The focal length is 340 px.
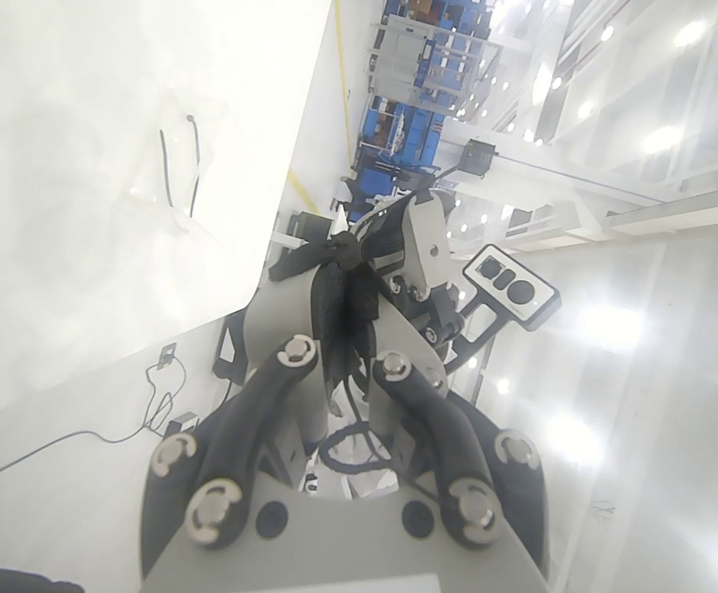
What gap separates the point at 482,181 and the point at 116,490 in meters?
5.85

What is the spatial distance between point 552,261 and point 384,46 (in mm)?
4469

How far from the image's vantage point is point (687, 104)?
4.08 metres

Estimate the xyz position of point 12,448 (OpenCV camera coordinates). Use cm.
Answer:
(-102.6, 44.5, 101.4)

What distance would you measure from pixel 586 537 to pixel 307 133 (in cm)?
589.7

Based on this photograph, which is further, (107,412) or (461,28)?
(461,28)

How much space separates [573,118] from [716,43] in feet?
5.44

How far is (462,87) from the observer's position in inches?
188.75

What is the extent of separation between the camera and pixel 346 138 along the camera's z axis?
457.1cm

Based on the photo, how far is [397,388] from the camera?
9.1 centimetres

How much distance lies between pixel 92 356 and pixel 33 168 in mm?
141

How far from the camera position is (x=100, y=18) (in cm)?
17.1

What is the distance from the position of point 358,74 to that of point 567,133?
3557mm

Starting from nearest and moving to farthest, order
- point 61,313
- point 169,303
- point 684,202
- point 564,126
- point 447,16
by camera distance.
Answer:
point 61,313
point 169,303
point 684,202
point 447,16
point 564,126

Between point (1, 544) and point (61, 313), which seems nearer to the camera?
point (61, 313)

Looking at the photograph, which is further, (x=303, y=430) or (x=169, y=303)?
(x=169, y=303)

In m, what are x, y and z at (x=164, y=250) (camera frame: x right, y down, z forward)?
(-0.174, -0.042, 0.298)

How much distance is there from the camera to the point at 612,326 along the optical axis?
4.80 meters

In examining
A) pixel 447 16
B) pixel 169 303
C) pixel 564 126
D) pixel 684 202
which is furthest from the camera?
pixel 564 126

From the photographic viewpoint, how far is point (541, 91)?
17.361 feet

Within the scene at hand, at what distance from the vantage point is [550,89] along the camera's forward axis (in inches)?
210.24

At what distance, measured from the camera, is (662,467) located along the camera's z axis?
156.48 inches

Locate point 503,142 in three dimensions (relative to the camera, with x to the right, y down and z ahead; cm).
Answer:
(226.8, -242.8, 522.7)
